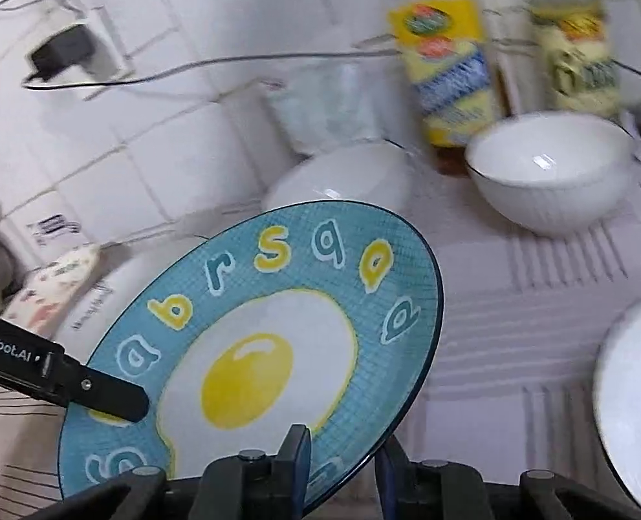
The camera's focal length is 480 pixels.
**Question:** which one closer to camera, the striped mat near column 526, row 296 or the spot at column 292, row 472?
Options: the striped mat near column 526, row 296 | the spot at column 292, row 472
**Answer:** the spot at column 292, row 472

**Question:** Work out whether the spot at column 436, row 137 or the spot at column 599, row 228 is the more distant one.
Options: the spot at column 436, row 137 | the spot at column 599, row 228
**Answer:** the spot at column 436, row 137

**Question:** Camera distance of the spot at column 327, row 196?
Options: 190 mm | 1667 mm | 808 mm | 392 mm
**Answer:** 392 mm

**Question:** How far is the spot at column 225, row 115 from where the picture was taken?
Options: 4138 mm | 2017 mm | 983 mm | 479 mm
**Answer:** 479 mm

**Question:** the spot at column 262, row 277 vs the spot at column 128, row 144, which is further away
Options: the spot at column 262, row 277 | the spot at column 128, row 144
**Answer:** the spot at column 128, row 144

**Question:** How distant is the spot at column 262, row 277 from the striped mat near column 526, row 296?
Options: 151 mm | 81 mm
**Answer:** 151 mm

